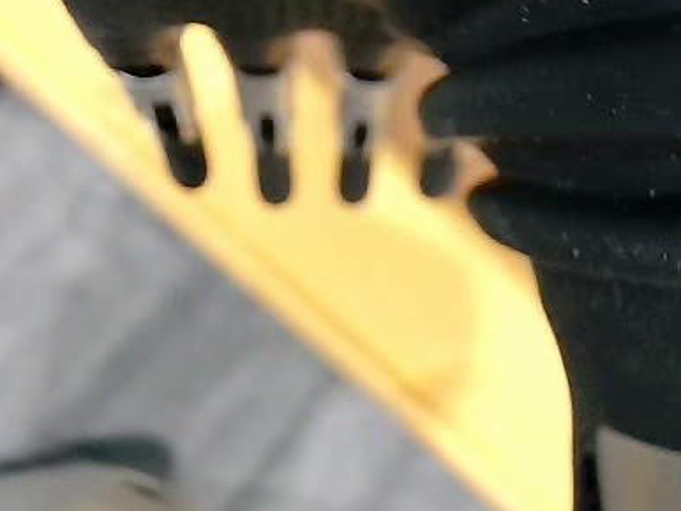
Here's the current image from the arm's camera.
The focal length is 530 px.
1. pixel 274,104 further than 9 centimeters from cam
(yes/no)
Yes
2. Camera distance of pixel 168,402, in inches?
The depth is 18.7 inches.
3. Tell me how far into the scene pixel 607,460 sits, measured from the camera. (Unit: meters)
Pixel 607,460 sits about 0.083 meters away.
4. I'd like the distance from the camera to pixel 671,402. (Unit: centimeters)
Looks like 7.1 centimeters.
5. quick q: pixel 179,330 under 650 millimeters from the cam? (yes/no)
Yes
